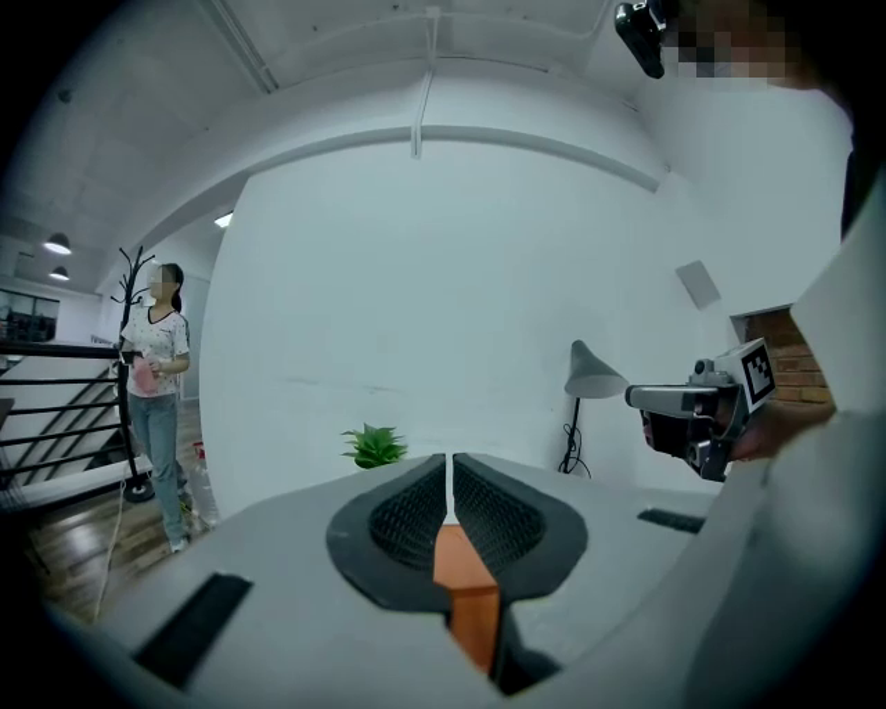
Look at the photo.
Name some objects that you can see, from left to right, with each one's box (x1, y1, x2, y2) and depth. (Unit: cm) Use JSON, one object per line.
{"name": "green plant", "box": [342, 424, 407, 469], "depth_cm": 52.5}
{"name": "gray lamp", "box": [559, 341, 629, 474], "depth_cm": 38.6}

